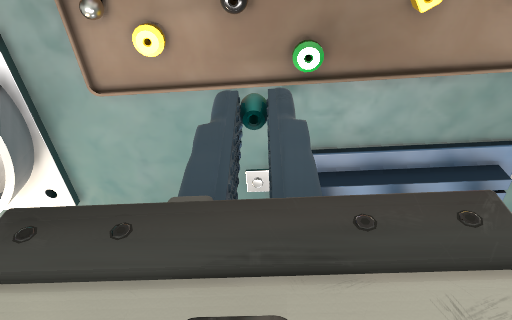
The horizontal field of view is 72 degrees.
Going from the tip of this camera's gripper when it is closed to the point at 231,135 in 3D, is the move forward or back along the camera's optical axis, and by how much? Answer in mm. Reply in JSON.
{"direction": "back", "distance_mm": 36}

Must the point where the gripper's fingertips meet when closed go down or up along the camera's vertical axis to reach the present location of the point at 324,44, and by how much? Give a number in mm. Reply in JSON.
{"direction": "up", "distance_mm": 54}

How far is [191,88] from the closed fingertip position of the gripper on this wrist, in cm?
10.0

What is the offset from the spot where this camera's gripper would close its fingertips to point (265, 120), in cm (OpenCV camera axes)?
(0.5, 0.7, -1.1)

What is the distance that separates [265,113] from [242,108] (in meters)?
0.01

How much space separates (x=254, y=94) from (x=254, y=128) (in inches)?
0.63

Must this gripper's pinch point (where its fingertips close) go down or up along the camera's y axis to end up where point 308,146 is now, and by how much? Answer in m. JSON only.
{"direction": "down", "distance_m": 0.019}

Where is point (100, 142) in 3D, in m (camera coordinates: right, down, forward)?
(-0.127, -0.014, 0.288)

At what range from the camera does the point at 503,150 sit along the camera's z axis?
0.28 meters

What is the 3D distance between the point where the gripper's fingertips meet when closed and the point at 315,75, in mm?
101

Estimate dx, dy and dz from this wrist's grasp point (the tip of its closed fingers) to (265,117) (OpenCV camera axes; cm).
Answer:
(0.5, 0.6, -1.2)

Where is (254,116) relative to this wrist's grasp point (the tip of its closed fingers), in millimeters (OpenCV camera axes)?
(0, 4, -4)

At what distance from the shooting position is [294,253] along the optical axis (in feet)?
0.22

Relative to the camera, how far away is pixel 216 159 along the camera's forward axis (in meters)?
0.11

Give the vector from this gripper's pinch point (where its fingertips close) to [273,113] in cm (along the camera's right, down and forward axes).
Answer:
(0.8, 0.6, -2.5)

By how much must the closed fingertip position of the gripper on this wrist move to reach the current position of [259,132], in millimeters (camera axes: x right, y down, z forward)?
(4, 2, 118)

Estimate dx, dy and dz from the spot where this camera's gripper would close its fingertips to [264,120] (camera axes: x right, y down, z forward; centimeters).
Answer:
(0.4, 0.7, -1.2)

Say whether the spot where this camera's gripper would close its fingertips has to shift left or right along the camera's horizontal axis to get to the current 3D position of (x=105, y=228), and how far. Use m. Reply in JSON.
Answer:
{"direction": "left", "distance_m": 0.031}

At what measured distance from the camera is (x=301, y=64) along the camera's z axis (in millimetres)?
234

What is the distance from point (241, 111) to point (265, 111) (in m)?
0.01
